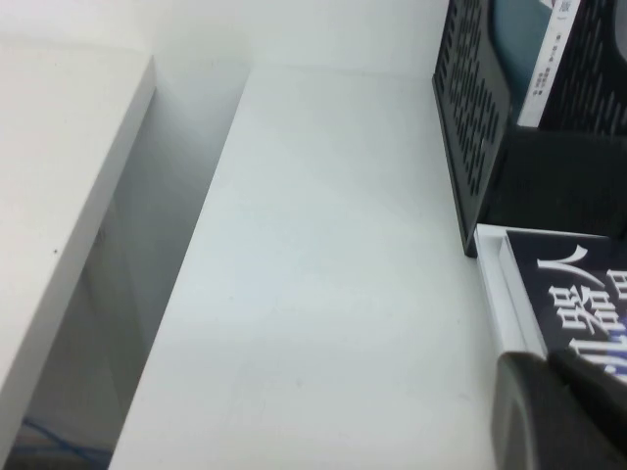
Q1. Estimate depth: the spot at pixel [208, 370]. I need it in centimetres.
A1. 30.0

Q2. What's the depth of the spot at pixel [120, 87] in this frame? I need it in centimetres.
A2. 55.7

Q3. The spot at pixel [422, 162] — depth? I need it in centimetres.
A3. 47.2

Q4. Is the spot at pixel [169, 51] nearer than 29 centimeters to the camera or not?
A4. no

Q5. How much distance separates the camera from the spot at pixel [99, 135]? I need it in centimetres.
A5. 48.9

